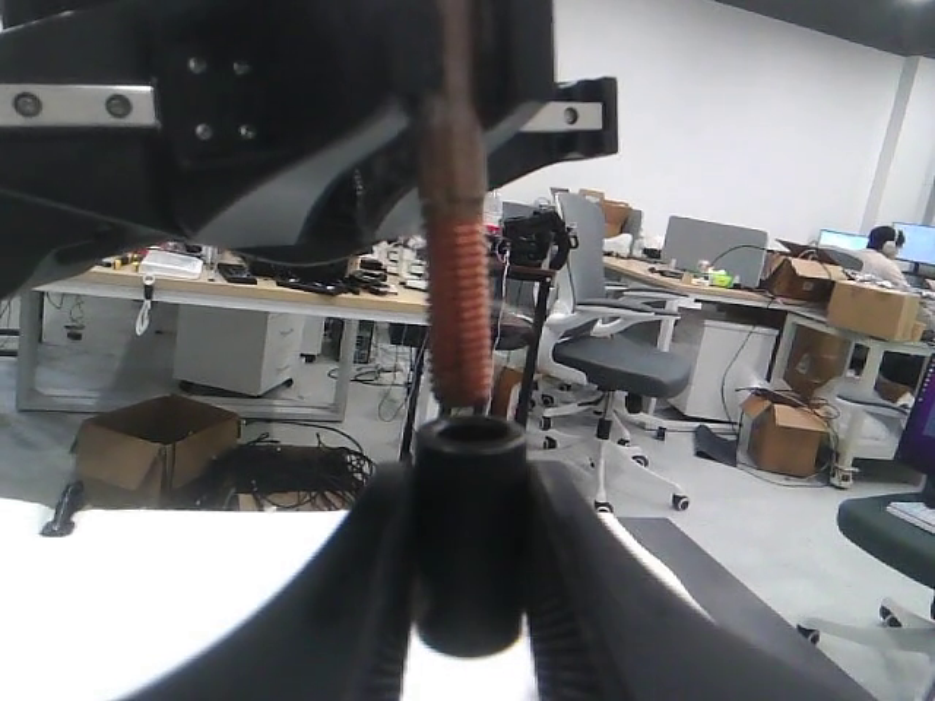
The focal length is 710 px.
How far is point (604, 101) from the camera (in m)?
0.187
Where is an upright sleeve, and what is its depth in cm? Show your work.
Pixel: (471, 533)
Edges: (471, 416), (471, 656)
Span in pixels = 656 − 416 = 240 px
Actual span ≈ 3.5 cm
Depth = focal length × actual span / span in pixels = 710 × 3.5 / 240 = 10.4 cm
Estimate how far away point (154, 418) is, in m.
2.102
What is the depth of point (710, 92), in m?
4.864
